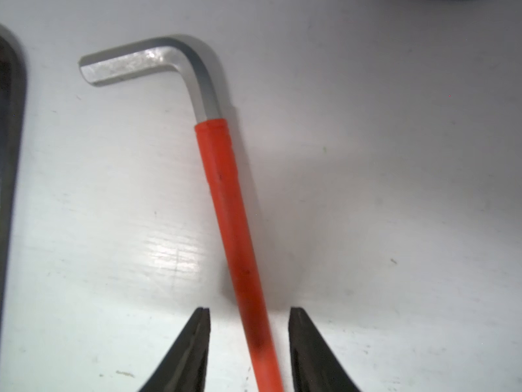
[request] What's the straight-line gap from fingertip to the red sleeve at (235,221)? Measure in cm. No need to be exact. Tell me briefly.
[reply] Close to 4 cm.
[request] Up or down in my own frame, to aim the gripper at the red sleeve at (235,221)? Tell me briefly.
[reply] The gripper should go up.
